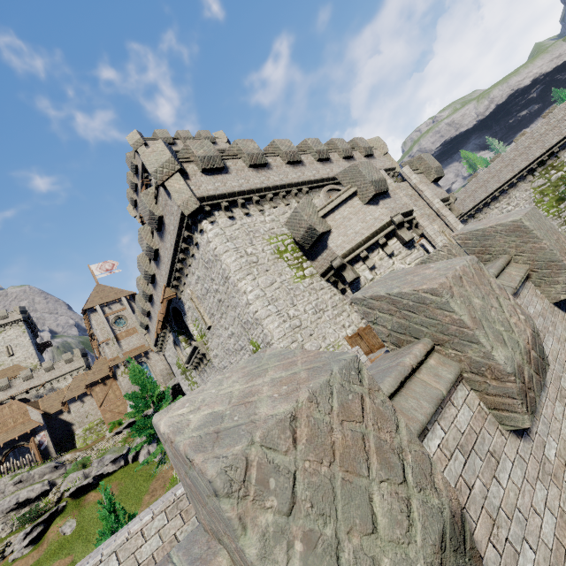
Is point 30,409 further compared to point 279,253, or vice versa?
point 30,409

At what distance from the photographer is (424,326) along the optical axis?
3.57 m

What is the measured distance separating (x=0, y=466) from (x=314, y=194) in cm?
4144

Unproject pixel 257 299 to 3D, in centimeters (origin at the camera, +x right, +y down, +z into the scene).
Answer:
(-112, 72, 1254)

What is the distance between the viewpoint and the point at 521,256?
19.2 feet

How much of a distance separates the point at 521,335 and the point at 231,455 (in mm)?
3743

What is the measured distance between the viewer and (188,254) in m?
15.7

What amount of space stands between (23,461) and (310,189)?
4104 cm

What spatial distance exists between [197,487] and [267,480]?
0.56 metres

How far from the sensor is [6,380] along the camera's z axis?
47.2m

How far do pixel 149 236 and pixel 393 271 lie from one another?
661 inches

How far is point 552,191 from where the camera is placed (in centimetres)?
2961

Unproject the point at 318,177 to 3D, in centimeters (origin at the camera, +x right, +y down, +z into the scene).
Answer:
(240, -709, 1898)

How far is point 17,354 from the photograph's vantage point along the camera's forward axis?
178ft

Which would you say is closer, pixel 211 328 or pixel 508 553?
pixel 508 553

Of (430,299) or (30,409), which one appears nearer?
(430,299)

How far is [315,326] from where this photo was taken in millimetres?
12938

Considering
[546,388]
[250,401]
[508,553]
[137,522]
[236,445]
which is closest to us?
[236,445]

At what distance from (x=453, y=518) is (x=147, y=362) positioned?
142 feet

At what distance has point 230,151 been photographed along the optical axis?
1694 centimetres

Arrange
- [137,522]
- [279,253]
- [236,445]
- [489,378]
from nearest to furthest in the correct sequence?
[236,445], [489,378], [137,522], [279,253]

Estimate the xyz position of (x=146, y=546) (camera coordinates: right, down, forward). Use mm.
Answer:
(-2122, 4099, 4395)

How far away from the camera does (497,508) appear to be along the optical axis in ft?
8.80
